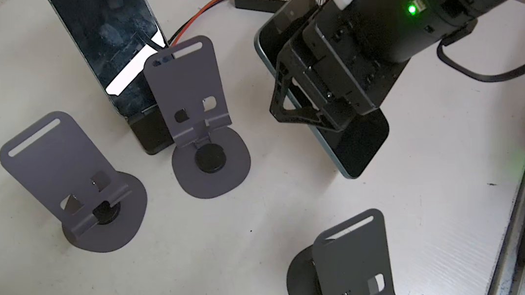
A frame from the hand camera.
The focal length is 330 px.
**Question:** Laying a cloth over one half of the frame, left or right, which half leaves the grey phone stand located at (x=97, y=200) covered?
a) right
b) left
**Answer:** b

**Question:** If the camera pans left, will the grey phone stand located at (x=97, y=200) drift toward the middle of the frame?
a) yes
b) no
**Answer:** a

